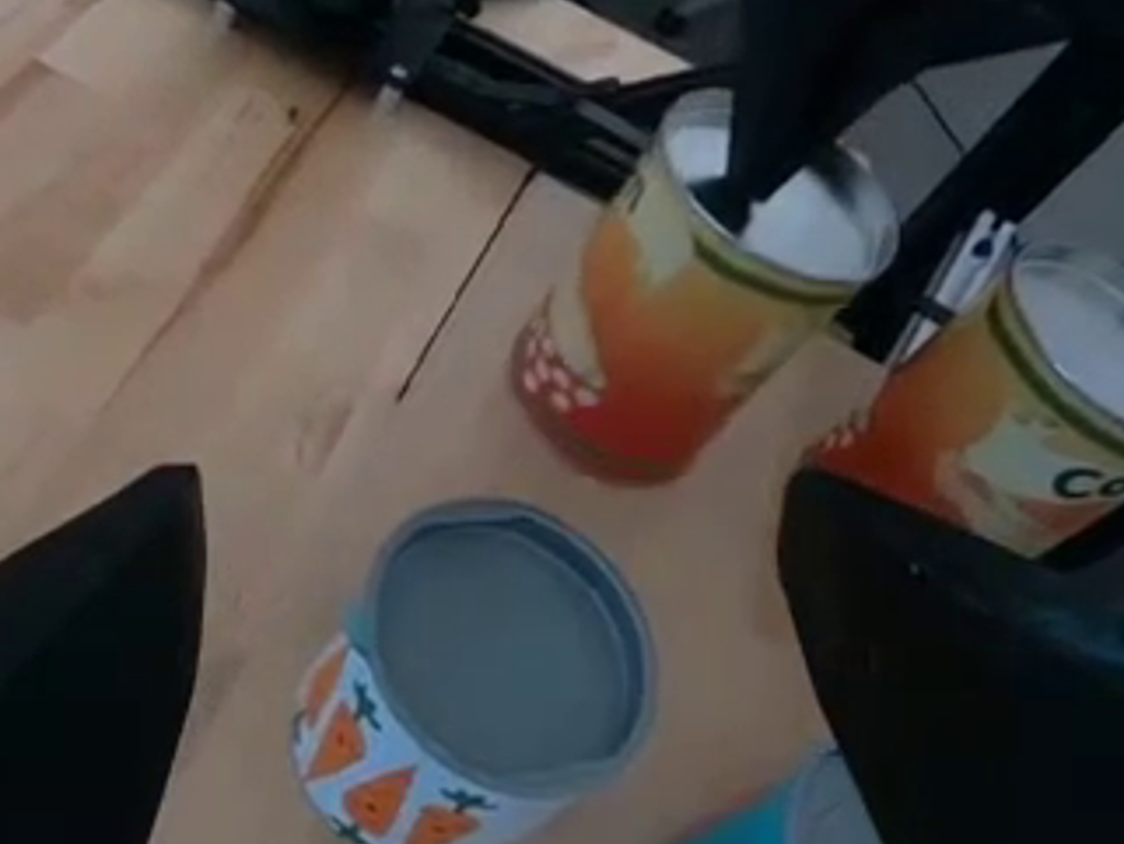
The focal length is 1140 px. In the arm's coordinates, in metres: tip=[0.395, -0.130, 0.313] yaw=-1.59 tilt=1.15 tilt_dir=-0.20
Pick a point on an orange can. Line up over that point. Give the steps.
Orange can: at (698, 323)
Where the gripper would land: below the picture
Offset right in the picture ≈ 0.114 m
Offset up in the picture ≈ 0.159 m
Picture right, in the arm's axes = (cos(yaw), sin(yaw)) = (cos(-1.59), sin(-1.59)) = (-0.019, -1.000)
Picture up, in the arm's axes = (-sin(yaw), cos(yaw)) = (1.000, -0.019)
Move = offset right × picture right + offset up × picture up = 0.114 × (-0.019, -1.000) + 0.159 × (1.000, -0.019) = (0.157, -0.117) m
New position = tip + move = (0.395, -0.130) + (0.157, -0.117) = (0.552, -0.247) m
Length of the move = √(0.157² + (-0.117)²) = 0.196 m
Lined up to begin with (within 0.02 m)? 0.196 ≥ 0.02, so no
